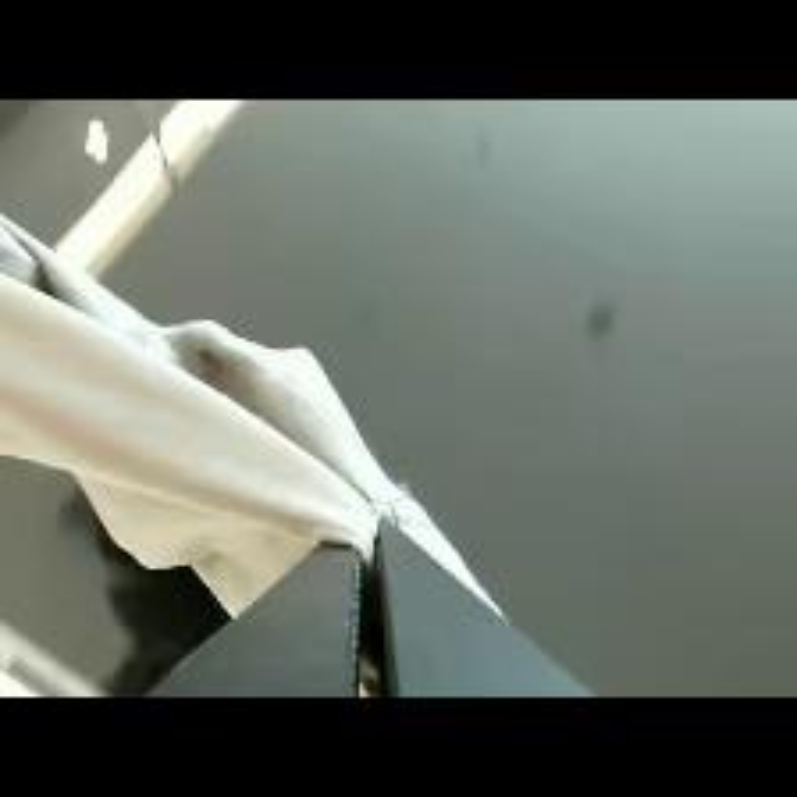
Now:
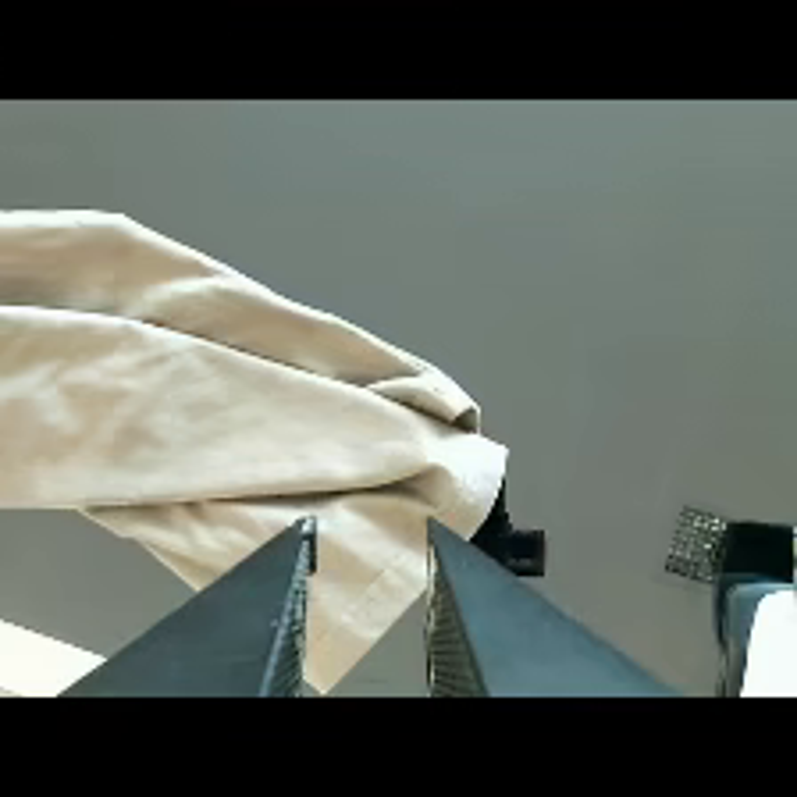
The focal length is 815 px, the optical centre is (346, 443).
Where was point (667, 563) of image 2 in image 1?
out of view
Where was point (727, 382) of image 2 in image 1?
out of view
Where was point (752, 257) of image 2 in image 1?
out of view
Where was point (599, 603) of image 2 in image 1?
out of view
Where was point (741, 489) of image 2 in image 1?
out of view
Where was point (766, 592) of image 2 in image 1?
out of view
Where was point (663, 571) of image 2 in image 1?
out of view
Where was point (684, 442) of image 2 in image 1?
out of view
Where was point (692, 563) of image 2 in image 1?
out of view
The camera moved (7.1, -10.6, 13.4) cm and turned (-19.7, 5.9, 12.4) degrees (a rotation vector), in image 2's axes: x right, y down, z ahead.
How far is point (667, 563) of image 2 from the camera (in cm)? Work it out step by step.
In image 1: out of view, so can't triangulate
Estimated depth ≈ 42.7 cm
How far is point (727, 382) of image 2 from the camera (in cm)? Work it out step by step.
In image 1: out of view, so can't triangulate
Estimated depth ≈ 42.5 cm
